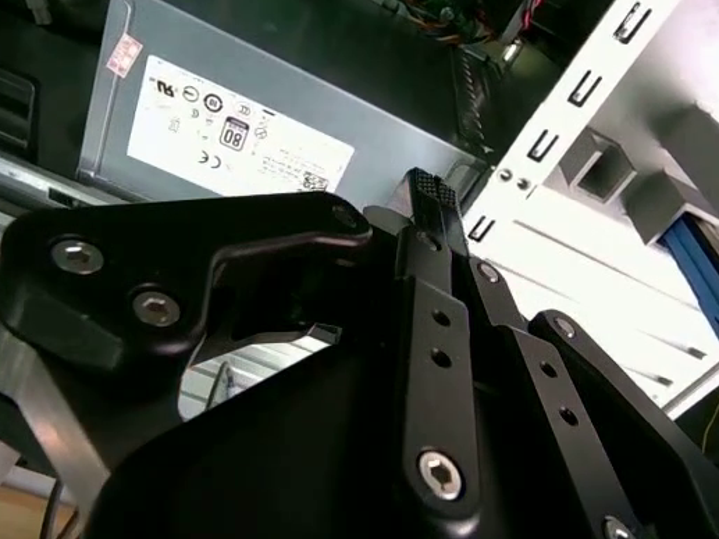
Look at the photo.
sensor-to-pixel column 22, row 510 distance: 949 millimetres.
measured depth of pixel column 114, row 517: 55 millimetres.
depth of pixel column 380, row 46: 244 millimetres.
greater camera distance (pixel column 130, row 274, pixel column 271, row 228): Pixel column 271, row 228.
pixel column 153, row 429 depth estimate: 70 millimetres.
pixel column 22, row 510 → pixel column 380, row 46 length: 1029 millimetres.
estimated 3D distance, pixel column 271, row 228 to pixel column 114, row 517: 55 millimetres.
